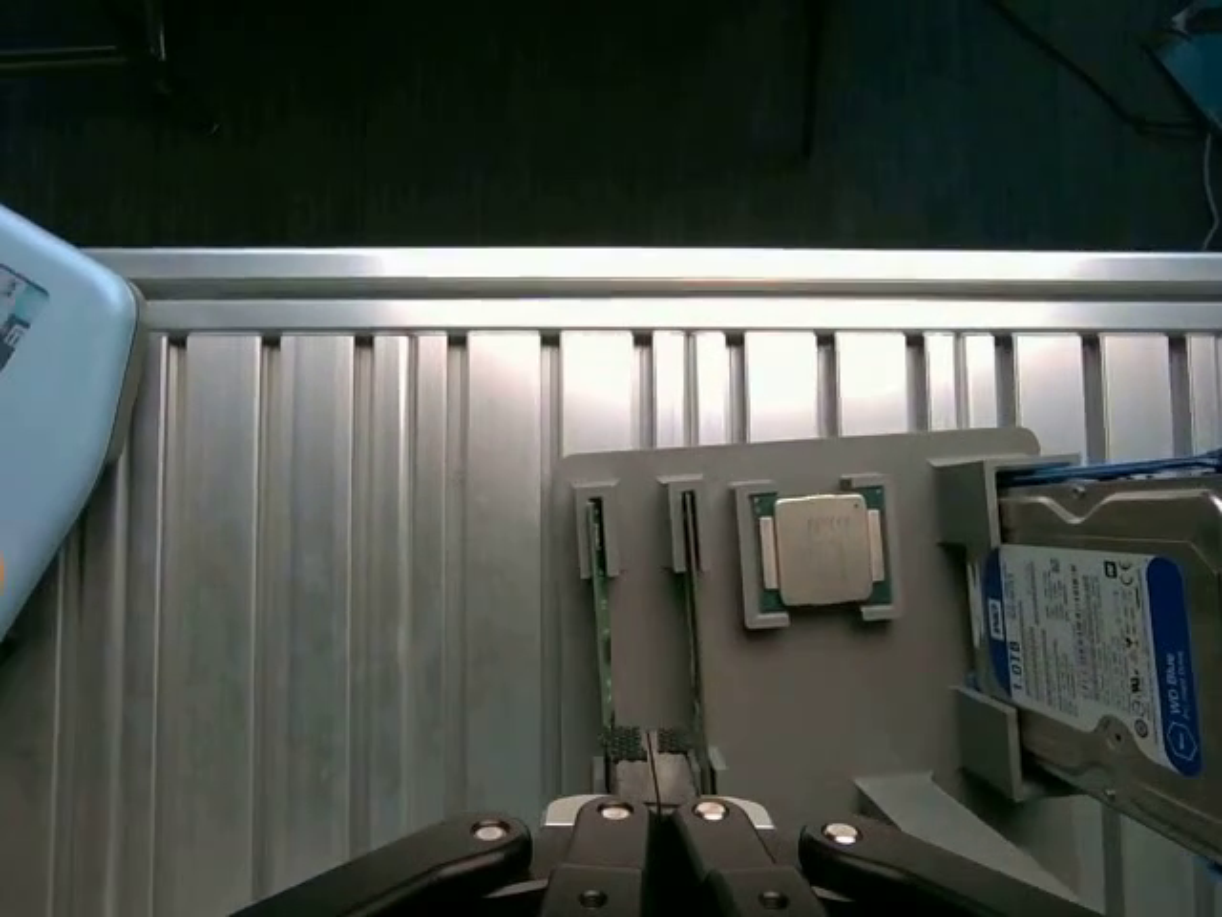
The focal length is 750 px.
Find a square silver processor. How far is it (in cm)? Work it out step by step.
Position in the image: (821, 526)
Opposite edges: (819, 494), (827, 605)
Size in pixels = √((827 − 819)² + (605 − 494)²) = 111 px
Physical size ≈ 4.4 cm
Depth = focal length × physical size ÷ size in pixels = 750 × 4.4 ÷ 111 = 29.7 cm
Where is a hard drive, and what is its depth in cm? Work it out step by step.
Position in the image: (1100, 602)
Opposite edges: (1099, 482), (1099, 797)
Size in pixels = 797 − 482 = 315 px
Physical size ≈ 10.0 cm
Depth = focal length × physical size ÷ size in pixels = 750 × 10.0 ÷ 315 = 23.8 cm
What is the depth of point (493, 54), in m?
1.231
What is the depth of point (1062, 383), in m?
0.330
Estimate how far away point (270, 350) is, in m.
0.320
